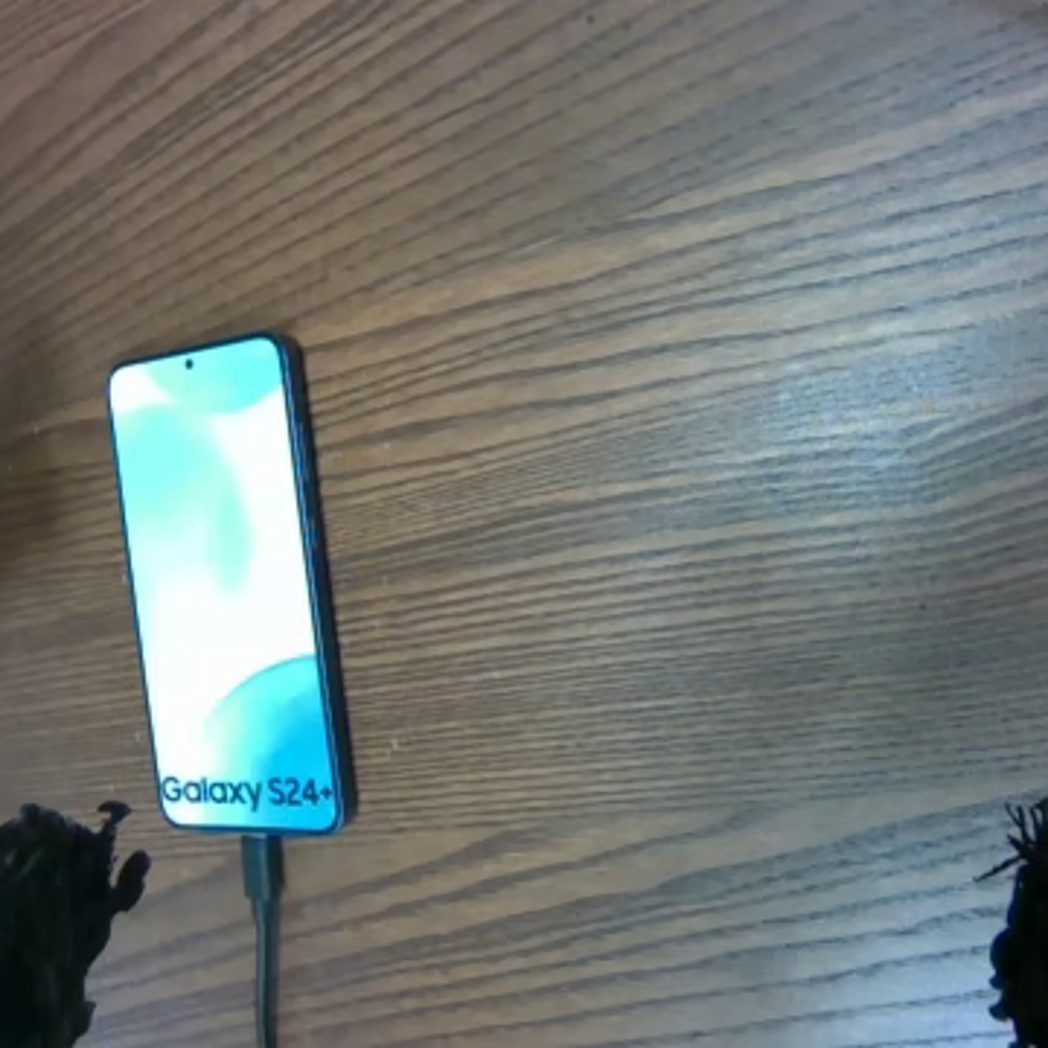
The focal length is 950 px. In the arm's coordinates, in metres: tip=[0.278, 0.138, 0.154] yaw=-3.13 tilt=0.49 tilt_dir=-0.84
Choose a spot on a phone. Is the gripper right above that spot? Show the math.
Phone: at (211, 420)
Spot straight below the gripper: (775, 613)
Error right in the image: about -0.176 m
Error up in the image: about 0.051 m
Image right, in the arm's axes = (cos(yaw), sin(yaw)) = (cos(-3.13), sin(-3.13)) = (-1.000, -0.012)
Image up, in the arm's axes = (-sin(yaw), cos(yaw)) = (0.012, -1.000)
Move = error right * image right + error up * image up = -0.176 * (-1.000, -0.012) + 0.051 * (0.012, -1.000) = (0.177, -0.049) m
Goal = tip + move = (0.278, 0.138) + (0.177, -0.049) = (0.455, 0.089) m
Length of the move = sqrt(0.177^2 + (-0.049)^2) = 0.184 m
Lined up (within 0.02 m)? 0.184 >= 0.02, so no
